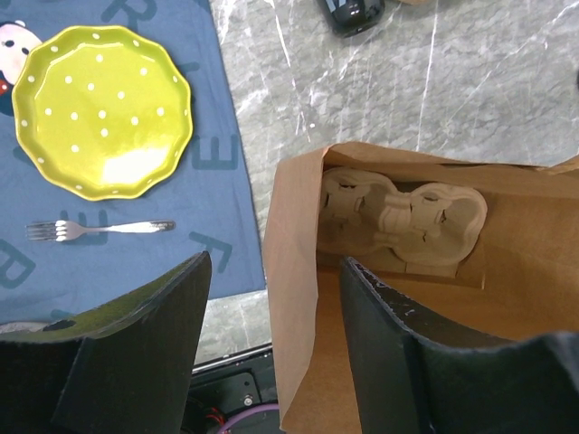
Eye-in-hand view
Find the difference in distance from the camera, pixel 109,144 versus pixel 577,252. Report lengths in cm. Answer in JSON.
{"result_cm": 11.6}
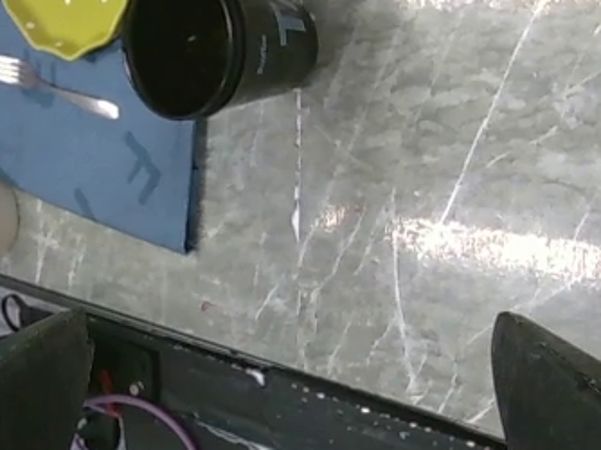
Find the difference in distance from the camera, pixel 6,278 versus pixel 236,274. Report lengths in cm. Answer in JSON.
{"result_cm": 20.2}
